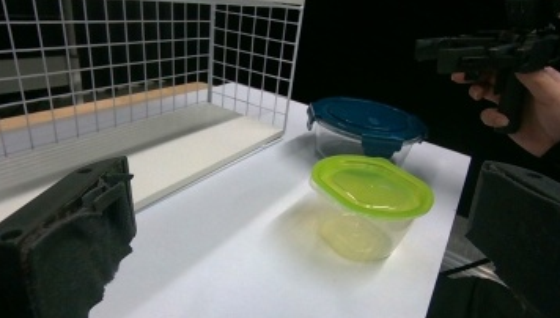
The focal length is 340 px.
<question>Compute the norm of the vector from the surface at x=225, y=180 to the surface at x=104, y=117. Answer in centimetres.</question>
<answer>About 23.1 centimetres apart.</answer>
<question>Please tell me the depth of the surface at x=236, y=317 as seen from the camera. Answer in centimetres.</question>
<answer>About 23.3 centimetres.</answer>
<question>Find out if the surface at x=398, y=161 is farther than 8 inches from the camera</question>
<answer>Yes</answer>
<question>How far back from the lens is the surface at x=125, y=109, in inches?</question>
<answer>It's 20.8 inches away.</answer>
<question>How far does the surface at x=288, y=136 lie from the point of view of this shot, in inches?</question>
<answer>Maybe 21.2 inches.</answer>
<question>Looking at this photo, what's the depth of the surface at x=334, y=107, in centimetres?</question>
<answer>Around 47.0 centimetres.</answer>
